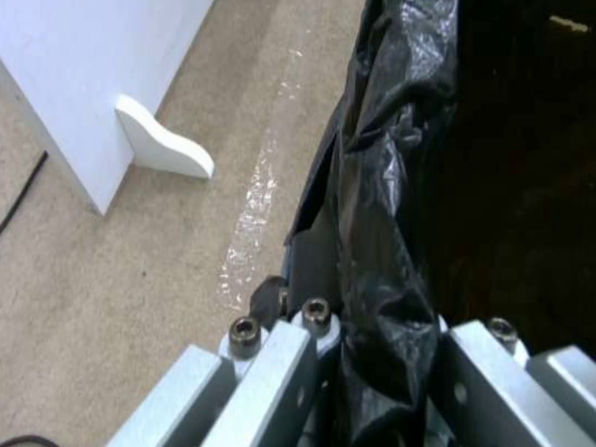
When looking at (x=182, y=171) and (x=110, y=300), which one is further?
(x=182, y=171)

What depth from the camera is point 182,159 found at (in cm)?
61.2

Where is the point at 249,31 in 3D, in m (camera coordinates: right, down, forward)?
(-0.107, -0.320, 0.801)

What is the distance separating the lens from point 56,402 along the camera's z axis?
0.483 meters

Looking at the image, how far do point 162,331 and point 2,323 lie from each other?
23.6 cm

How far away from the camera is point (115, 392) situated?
0.486 meters

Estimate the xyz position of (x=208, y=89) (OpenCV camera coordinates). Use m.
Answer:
(-0.179, -0.201, 0.725)

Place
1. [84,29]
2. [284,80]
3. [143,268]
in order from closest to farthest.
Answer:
[84,29], [143,268], [284,80]

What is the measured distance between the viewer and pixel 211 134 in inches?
26.55

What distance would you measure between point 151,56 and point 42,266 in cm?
31.1

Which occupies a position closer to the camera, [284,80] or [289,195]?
[289,195]

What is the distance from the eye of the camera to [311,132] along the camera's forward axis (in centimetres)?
67.2

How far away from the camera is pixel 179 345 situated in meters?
0.510

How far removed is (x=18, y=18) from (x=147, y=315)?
1.020 ft

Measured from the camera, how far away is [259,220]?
593 millimetres

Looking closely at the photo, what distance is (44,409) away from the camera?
1.574 feet

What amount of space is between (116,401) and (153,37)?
44.5cm

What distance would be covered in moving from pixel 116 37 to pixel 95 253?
0.251 meters

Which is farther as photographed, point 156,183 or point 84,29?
point 156,183

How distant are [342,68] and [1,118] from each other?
2.193ft

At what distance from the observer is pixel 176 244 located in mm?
578

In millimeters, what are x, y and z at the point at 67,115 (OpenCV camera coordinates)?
(-304, -107, 483)

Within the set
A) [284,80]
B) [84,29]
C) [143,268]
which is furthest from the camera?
[284,80]
